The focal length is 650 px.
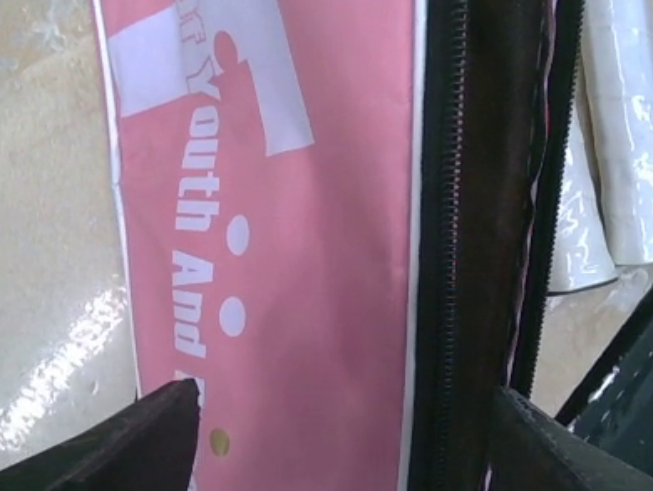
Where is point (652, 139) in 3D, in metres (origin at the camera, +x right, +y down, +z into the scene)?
(0.121, -0.039, 0.236)

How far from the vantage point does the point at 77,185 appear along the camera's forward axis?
0.252m

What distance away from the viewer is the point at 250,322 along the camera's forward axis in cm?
17.4

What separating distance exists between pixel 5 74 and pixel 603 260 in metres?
0.230

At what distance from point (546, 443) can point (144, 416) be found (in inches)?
2.75

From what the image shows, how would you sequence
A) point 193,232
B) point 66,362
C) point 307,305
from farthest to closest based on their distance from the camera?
point 66,362 → point 193,232 → point 307,305

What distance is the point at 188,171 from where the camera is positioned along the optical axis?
0.195 m

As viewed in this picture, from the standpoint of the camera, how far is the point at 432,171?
0.131 m

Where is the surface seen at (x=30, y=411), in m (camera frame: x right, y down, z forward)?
(-0.112, 0.063, 0.251)

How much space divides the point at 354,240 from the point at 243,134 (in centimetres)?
4.8

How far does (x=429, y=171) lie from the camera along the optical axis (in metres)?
0.131

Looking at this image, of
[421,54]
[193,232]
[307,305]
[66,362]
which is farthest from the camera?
[66,362]

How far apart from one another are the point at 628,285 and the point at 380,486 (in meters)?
0.160

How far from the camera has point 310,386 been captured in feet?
0.521

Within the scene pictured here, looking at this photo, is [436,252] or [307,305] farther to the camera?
[307,305]

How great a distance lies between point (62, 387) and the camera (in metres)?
0.252

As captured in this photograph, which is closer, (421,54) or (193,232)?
(421,54)

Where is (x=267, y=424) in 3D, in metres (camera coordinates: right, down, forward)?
(-0.016, 0.047, 0.172)

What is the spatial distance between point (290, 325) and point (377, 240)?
38mm

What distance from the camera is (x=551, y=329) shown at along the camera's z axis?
0.257 metres

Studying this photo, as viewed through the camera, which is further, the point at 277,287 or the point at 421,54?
the point at 277,287

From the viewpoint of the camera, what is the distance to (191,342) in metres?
0.197

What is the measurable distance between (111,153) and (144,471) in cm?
16.3
